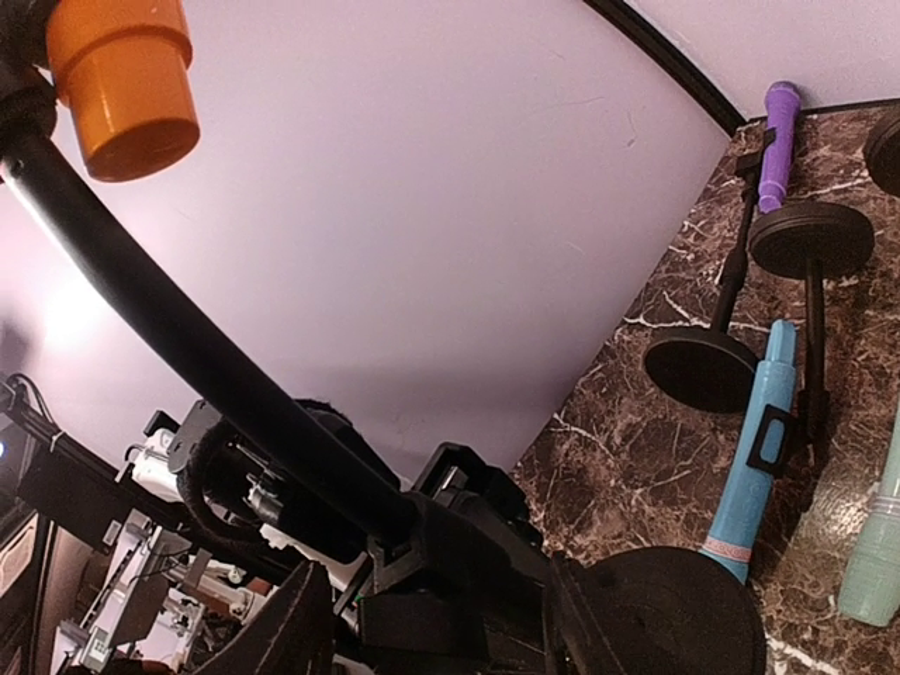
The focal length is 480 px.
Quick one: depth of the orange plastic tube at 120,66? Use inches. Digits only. 2.5
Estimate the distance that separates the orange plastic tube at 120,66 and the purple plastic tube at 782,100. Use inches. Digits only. 25.4
